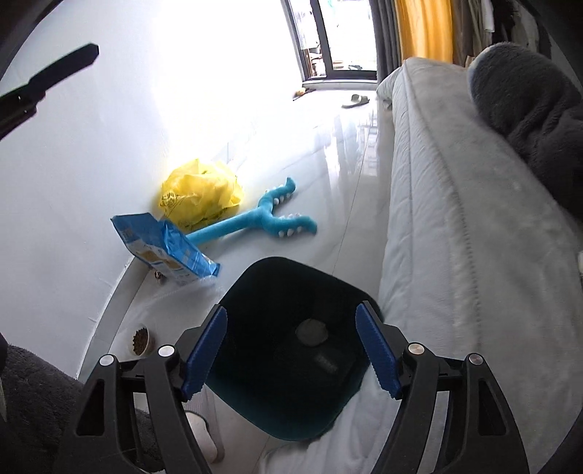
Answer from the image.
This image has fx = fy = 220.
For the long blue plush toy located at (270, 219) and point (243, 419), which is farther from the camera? It would be the long blue plush toy located at (270, 219).
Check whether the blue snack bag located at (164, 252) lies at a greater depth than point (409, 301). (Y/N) Y
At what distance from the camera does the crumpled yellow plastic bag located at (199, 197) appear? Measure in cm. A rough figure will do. 76 cm or so.
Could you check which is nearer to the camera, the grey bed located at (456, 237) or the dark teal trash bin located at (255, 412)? That would be the grey bed.
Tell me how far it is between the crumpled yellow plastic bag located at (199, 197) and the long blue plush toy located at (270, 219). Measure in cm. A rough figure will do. That's roughly 29 cm.
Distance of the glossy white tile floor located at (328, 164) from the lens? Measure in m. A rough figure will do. Approximately 0.92 m.
